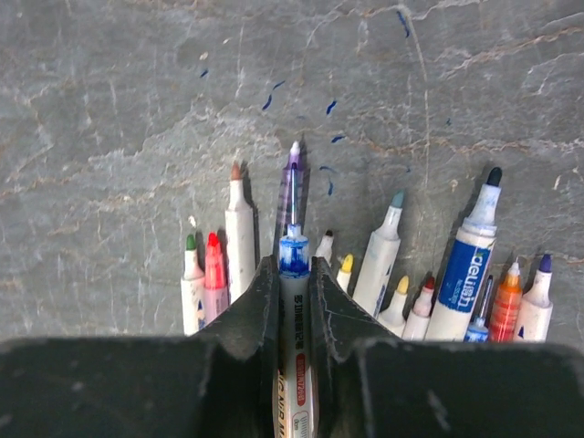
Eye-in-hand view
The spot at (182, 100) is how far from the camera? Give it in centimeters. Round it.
The z-distance from the camera to the spot at (182, 100) is 18 cm.

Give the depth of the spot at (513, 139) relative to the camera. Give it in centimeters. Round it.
The distance between the lens and the spot at (513, 139) is 15 cm.

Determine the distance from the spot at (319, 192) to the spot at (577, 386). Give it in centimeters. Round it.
The distance from the spot at (319, 192) to the spot at (577, 386) is 15 cm.

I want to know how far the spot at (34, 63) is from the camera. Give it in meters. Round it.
Along the camera's viewing axis, the spot at (34, 63) is 0.19 m out.

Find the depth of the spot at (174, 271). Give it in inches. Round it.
The distance between the lens and the spot at (174, 271) is 8 in.

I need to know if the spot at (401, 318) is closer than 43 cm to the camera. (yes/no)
Yes

